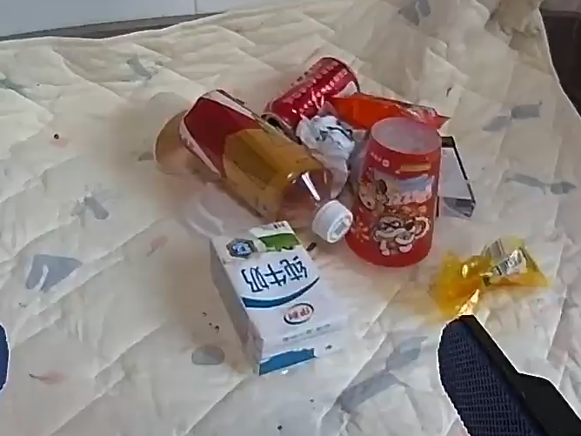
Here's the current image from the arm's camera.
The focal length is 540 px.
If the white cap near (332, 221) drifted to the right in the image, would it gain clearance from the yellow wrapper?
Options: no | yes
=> no
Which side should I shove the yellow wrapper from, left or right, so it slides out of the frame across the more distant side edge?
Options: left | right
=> right
